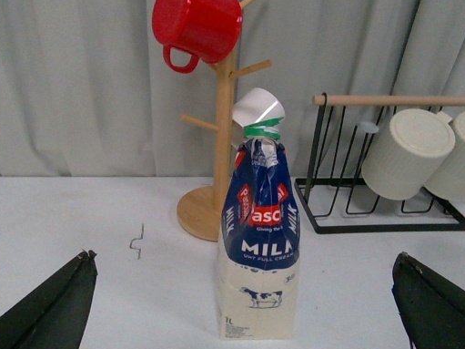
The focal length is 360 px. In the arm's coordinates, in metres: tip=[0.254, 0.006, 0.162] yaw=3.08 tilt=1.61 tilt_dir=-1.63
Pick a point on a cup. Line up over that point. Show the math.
Cup: at (197, 20)
Going straight down, the gripper lands: below the picture
Offset right in the picture ≈ -0.015 m
Offset up in the picture ≈ 0.296 m
Picture right, in the arm's axes = (cos(yaw), sin(yaw)) = (cos(3.08), sin(3.08)) = (-0.998, 0.062)
Picture up, in the arm's axes = (-sin(yaw), cos(yaw)) = (-0.062, -0.998)
Move = offset right × picture right + offset up × picture up = -0.015 × (-0.998, 0.062) + 0.296 × (-0.062, -0.998) = (-0.003, -0.296) m
Goal = tip + move = (0.254, 0.006) + (-0.003, -0.296) = (0.251, -0.290) m
Length of the move = √((-0.003)² + (-0.296)²) = 0.296 m
Lined up before moving (within 0.02 m)? 0.296 ≥ 0.02, so no
